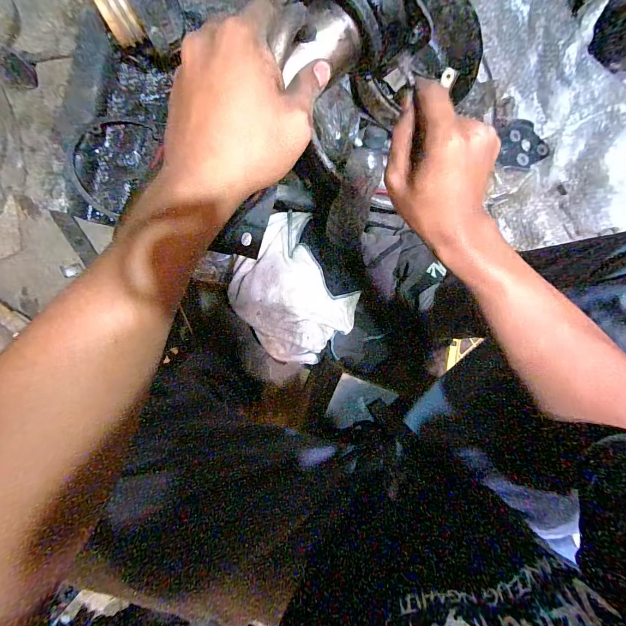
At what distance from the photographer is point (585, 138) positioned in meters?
0.704

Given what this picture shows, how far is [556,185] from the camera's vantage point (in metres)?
0.760

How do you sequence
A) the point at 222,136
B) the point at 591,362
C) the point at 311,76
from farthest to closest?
the point at 591,362
the point at 311,76
the point at 222,136

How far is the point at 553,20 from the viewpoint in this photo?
2.396ft

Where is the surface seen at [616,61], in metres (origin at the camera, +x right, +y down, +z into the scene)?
(0.638, -0.528, 0.706)

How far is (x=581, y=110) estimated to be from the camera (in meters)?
0.745

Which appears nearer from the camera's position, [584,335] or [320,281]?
[584,335]

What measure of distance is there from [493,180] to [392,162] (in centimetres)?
62.0

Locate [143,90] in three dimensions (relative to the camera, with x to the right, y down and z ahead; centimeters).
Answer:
(-14.8, -19.4, 29.3)

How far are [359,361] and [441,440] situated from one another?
10.58 inches

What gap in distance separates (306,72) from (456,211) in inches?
6.09

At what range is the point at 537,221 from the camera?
2.412ft

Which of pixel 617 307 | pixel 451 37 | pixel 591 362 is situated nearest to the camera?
pixel 591 362

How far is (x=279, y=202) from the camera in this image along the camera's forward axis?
0.623m

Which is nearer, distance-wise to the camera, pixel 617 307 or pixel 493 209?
pixel 617 307

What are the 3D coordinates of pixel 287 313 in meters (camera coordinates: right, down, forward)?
(-0.045, 0.000, 0.579)

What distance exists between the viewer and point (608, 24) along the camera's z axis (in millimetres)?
685

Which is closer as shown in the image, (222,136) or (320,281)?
(222,136)

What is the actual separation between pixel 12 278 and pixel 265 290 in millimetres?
494

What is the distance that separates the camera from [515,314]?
0.289 meters

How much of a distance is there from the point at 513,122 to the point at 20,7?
0.997 meters

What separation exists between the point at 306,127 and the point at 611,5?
904 millimetres

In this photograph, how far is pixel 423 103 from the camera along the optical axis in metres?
0.250
